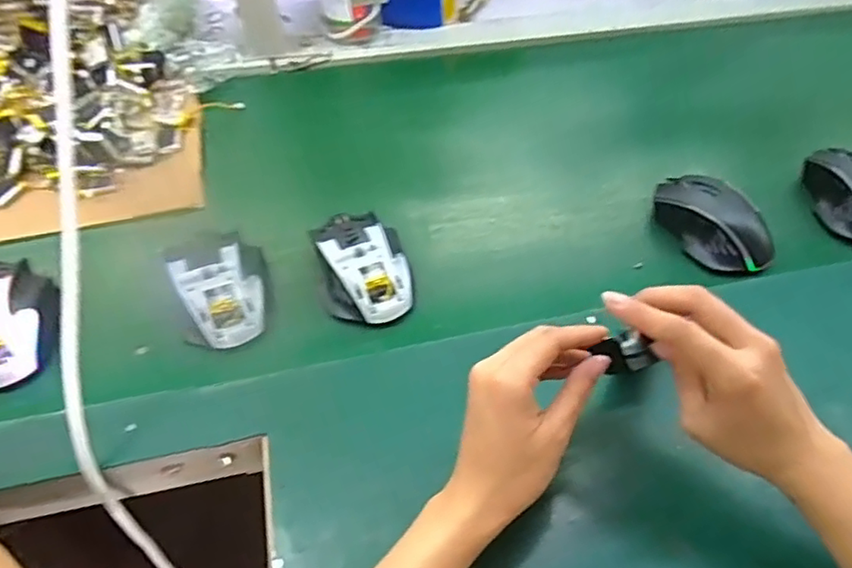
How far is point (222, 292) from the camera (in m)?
0.45
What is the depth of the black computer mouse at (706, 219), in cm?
53.6
